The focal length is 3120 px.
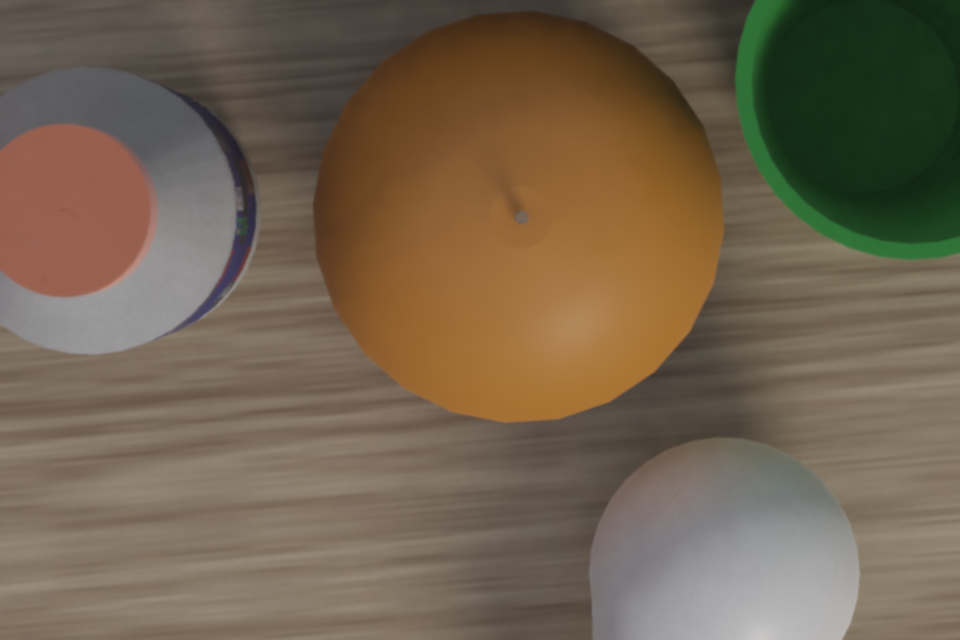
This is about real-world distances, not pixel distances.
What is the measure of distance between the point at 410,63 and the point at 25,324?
0.090m

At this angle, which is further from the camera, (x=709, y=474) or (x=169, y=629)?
(x=169, y=629)

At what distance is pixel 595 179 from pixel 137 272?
0.288 feet

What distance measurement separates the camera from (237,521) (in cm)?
65.5

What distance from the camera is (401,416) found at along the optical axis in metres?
0.655

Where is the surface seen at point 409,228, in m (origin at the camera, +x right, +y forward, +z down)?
(-0.013, 0.583, -0.017)

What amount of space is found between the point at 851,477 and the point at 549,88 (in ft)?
0.402

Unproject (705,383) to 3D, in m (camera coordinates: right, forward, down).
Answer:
(0.047, 0.654, 0.013)

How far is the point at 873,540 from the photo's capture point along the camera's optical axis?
65.6 cm

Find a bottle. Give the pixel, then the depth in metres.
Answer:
(117, 210), 0.539 metres

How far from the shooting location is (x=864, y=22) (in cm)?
64.8

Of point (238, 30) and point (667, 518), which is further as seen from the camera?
point (238, 30)

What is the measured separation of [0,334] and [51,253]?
118mm

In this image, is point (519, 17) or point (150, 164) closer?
point (150, 164)

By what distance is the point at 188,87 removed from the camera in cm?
65.2

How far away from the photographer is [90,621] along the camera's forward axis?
65.6 centimetres

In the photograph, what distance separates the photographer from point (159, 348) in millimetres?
654

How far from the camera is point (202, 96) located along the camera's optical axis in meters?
0.652
